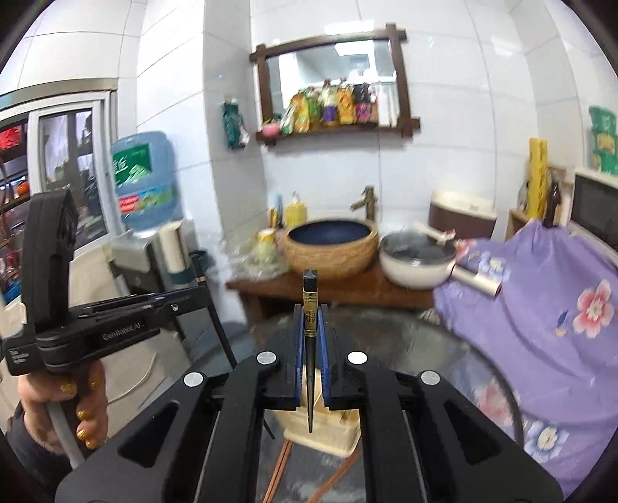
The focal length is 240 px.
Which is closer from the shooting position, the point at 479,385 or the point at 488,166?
the point at 479,385

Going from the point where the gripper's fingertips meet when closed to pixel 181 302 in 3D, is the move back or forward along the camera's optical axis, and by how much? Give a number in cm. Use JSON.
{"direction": "forward", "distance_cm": 3.1}

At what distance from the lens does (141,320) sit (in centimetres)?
11.0

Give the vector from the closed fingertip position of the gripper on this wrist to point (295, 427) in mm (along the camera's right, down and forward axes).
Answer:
(-23, 243, 169)

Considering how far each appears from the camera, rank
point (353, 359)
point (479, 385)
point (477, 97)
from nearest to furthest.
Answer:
point (353, 359) → point (479, 385) → point (477, 97)

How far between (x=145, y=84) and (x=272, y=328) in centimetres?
126.3

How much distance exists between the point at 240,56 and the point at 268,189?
743 millimetres

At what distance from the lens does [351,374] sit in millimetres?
72

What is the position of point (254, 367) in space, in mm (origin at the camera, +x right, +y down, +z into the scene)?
(-18, 40, 72)

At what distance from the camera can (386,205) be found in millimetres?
1069

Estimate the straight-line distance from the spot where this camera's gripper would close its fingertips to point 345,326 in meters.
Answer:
0.546

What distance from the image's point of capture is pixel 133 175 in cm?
67.2

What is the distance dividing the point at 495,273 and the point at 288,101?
1146 millimetres

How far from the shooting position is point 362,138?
981mm

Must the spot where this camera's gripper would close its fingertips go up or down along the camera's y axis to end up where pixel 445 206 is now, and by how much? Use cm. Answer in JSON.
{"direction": "up", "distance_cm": 19.8}

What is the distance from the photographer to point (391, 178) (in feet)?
3.329

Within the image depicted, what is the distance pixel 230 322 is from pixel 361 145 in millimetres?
1041

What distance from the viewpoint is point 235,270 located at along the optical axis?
3.051ft

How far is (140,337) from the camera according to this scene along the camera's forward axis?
0.106 metres

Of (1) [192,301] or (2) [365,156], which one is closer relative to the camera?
(1) [192,301]

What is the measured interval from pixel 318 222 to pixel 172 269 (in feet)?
2.176

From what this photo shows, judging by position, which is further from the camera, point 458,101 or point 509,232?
point 509,232

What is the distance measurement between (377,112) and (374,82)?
0.495ft

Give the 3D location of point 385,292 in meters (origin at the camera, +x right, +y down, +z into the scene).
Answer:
(0.253, 0.142, 0.751)

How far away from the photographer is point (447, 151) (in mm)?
877

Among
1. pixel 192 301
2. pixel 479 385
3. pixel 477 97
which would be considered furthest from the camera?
pixel 477 97

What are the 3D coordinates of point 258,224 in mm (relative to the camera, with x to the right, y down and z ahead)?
(-250, -126, 1172)
